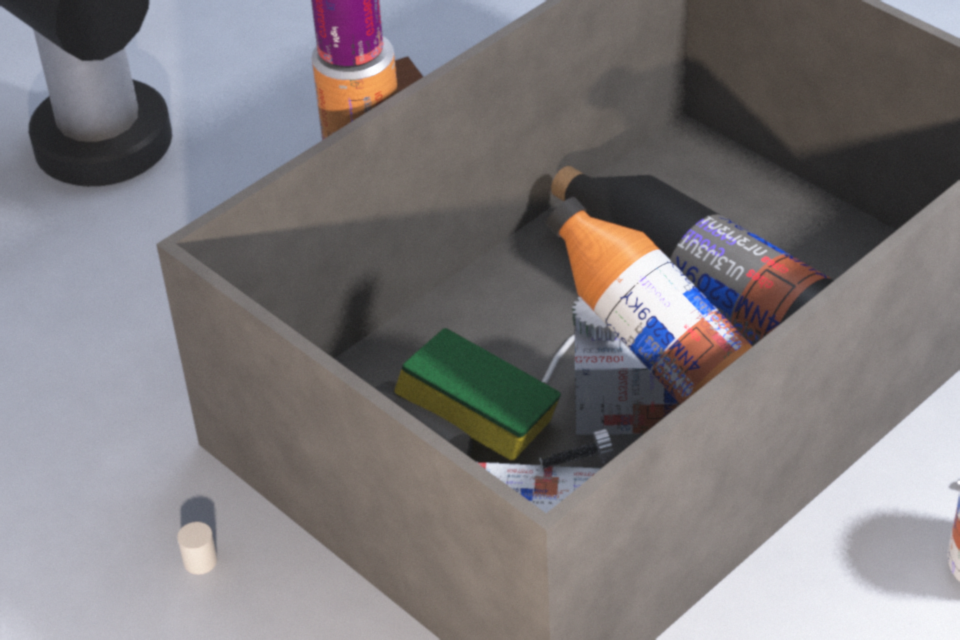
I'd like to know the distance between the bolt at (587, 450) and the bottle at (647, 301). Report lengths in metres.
About 0.12 meters apart.
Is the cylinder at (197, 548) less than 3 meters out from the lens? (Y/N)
Y
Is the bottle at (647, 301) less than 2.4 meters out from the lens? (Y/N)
Y
